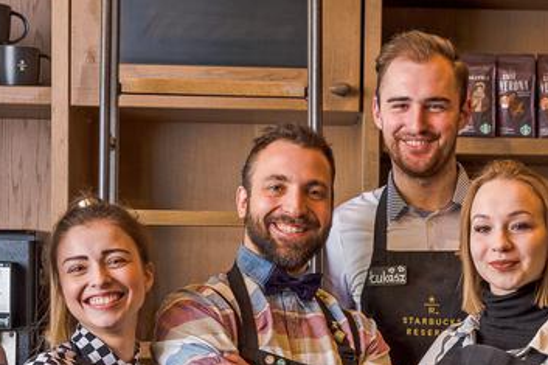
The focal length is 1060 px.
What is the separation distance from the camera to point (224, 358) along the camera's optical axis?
4.75ft

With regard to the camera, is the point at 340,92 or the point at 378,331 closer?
the point at 378,331

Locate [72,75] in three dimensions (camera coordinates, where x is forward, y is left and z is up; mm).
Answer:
(2474, 466, 247)

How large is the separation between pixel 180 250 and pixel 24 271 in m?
0.49

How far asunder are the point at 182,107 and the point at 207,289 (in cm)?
98

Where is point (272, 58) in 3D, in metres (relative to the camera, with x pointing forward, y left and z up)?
(2.48, 0.00, 0.29)

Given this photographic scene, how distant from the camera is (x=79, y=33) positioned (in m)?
2.47

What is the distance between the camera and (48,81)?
279 centimetres

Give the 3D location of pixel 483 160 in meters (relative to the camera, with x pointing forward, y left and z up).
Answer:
(2.73, -0.54, 0.06)

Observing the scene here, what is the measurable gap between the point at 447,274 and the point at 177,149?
1.17 m

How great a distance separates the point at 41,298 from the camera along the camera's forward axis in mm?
2515

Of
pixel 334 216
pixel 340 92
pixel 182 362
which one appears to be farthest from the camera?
pixel 340 92

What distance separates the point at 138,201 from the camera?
2837 millimetres

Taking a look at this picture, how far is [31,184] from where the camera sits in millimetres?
2828

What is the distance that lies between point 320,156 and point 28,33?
4.72ft

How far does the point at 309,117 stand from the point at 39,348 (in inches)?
31.2

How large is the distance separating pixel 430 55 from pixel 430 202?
10.3 inches

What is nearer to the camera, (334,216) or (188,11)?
(334,216)

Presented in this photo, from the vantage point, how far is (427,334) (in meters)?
1.78

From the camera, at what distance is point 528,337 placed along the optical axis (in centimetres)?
148

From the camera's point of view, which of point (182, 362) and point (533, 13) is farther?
point (533, 13)

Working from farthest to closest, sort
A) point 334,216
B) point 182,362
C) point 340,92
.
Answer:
1. point 340,92
2. point 334,216
3. point 182,362

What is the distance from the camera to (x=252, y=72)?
2.47m
